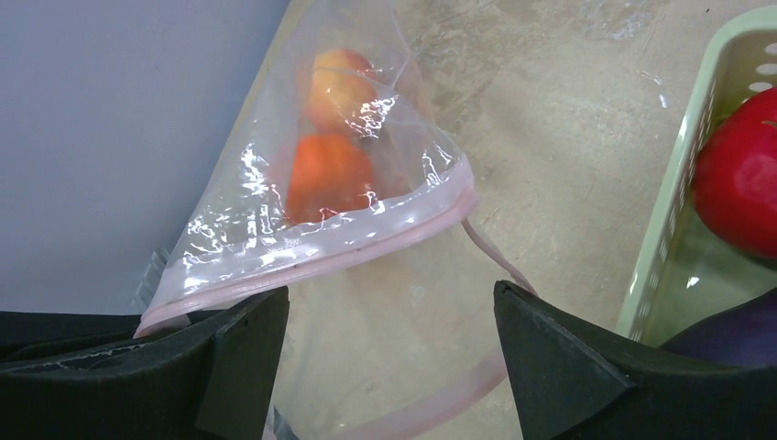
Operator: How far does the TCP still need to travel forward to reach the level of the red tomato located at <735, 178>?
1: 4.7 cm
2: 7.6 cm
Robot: 1
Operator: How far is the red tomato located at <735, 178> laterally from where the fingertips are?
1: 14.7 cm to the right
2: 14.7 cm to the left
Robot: 1
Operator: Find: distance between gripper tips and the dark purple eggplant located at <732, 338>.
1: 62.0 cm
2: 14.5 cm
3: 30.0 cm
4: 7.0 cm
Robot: 2
